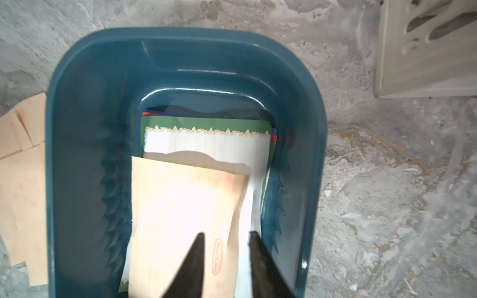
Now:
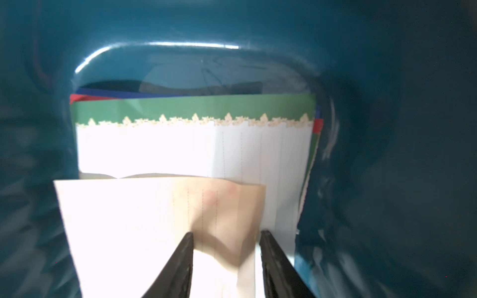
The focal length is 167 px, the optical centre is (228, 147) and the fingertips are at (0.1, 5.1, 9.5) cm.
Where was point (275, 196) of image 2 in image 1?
[252, 178]
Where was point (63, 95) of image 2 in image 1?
[133, 113]
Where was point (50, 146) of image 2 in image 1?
[119, 140]
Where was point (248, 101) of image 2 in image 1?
[238, 122]
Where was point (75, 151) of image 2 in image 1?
[140, 143]
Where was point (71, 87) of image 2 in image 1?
[138, 108]
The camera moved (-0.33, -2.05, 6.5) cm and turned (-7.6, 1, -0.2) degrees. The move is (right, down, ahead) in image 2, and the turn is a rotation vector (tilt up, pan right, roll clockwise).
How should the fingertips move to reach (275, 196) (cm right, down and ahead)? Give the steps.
Match in image 1: (252, 178)
Lens distortion: small
Without the rotation = (252, 178) rotated by (7.6, -1, 0.2) degrees = (249, 156)
Parallax in y = 156 - 196 = -40 px
Pixels from centre = 156 - 147 = 9 px
Depth = (focal length * move down - pixels from centre * move ahead) / parallax = (167 * (-2.05) - 9 * 6.5) / (-40) = (-342.35 - 58.5) / (-40) = -400.85 / (-40) = 10.0 cm
Right of the camera = (x - centre x) * depth / focal length = (275 - 228) * 10.0 / 167 = 2.8 cm
Down from the camera = (y - centre y) * depth / focal length = (196 - 147) * 10.0 / 167 = 2.9 cm
Offset = (right, down, depth) - fingertips = (2.8, 2.9, 10.0) - (0.1, 5.1, 9.5) = (2.7, -2.2, 0.5) cm
Is that point where the fingertips would close? no
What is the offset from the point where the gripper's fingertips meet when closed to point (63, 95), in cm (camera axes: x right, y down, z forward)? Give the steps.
Match in image 1: (133, 113)
Lens distortion: small
Without the rotation = (133, 113) rotated by (7.6, -1, 0.2) degrees = (126, 88)
Parallax in x = 126 - 63 = 63 px
Pixels from centre = 126 - 228 = -102 px
Depth = (focal length * move right - pixels from centre * move ahead) / parallax = (167 * (-0.33) - (-102) * 6.5) / 63 = (-55.11 - (-663)) / 63 = 607.89 / 63 = 9.6 cm
Right of the camera: about -9.6 cm
Down from the camera: about -2.8 cm
Offset = (right, down, depth) - fingertips = (-9.6, -2.8, 9.6) - (0.1, 5.1, 9.5) = (-9.7, -7.9, 0.1) cm
Is that point where the fingertips would close? no
